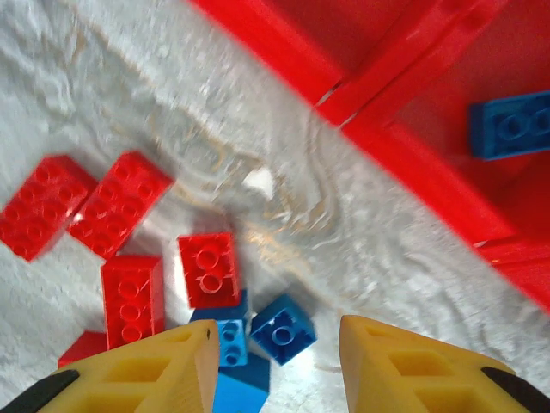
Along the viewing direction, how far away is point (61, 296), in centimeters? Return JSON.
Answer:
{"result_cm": 23.4}
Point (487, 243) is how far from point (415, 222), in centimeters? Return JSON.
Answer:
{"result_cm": 4.5}
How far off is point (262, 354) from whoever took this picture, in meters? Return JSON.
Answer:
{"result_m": 0.245}
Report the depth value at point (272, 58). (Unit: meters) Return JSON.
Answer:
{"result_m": 0.164}
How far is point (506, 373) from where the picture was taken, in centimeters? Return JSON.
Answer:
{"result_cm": 6.1}
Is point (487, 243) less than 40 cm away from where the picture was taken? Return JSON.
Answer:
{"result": true}
